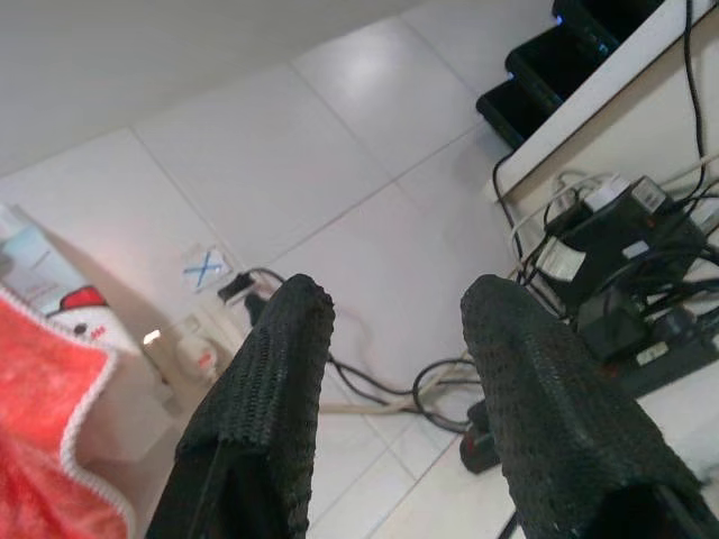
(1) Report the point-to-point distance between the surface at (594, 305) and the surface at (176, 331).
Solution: 46.7 cm.
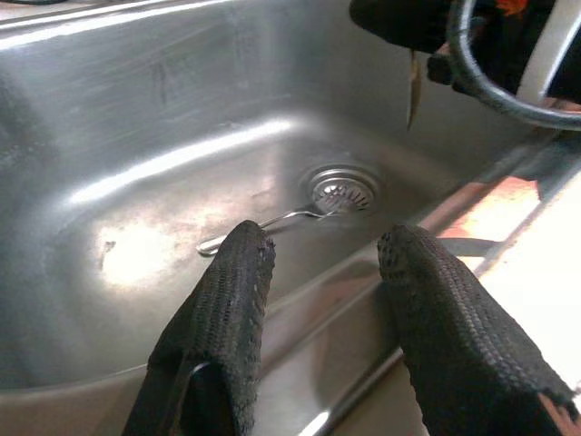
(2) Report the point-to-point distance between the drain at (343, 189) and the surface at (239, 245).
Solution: 38.1 cm.
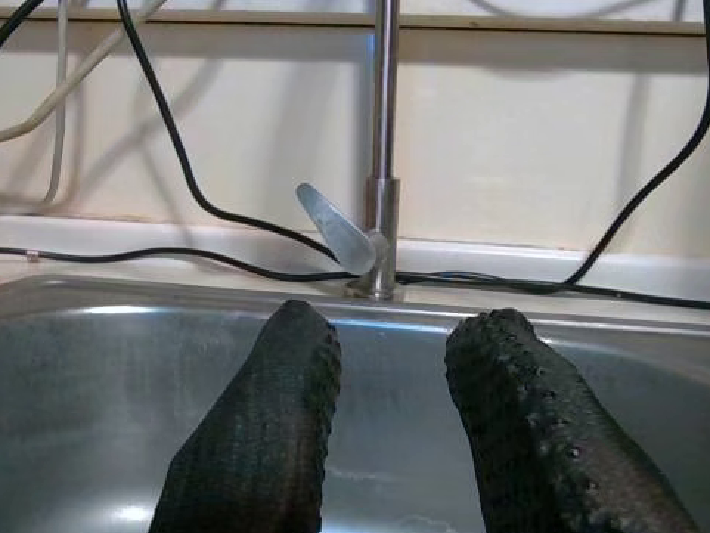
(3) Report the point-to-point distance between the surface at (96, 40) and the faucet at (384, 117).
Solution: 26.3 cm.
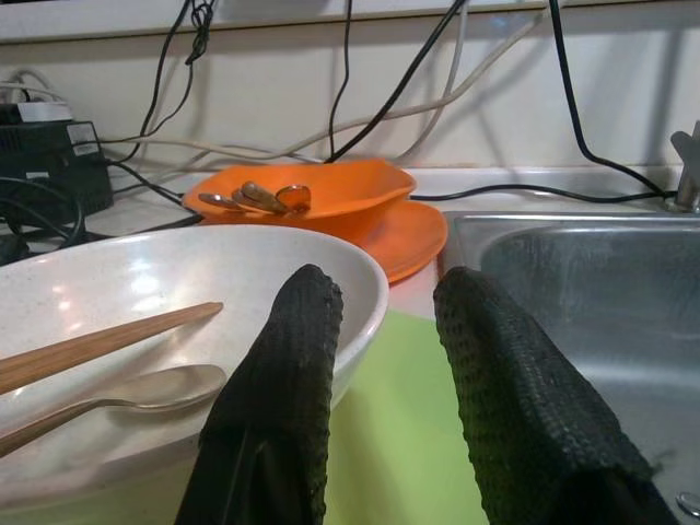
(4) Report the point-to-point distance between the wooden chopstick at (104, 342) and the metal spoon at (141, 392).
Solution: 2.5 cm.
